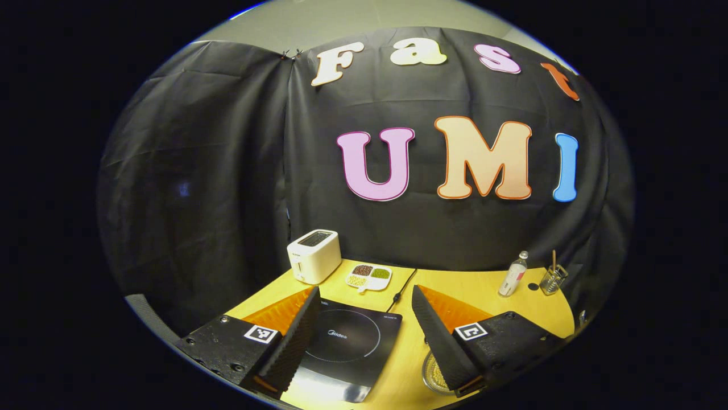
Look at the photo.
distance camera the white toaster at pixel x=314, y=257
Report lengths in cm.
approx. 57.5 cm
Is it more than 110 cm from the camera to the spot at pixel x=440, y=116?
no
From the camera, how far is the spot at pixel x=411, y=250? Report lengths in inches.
approx. 27.3 in
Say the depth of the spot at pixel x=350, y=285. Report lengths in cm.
approx. 60.1 cm
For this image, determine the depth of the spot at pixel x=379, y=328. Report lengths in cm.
approx. 34.6 cm
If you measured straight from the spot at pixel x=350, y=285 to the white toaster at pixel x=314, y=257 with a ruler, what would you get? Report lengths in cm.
approx. 17.5 cm
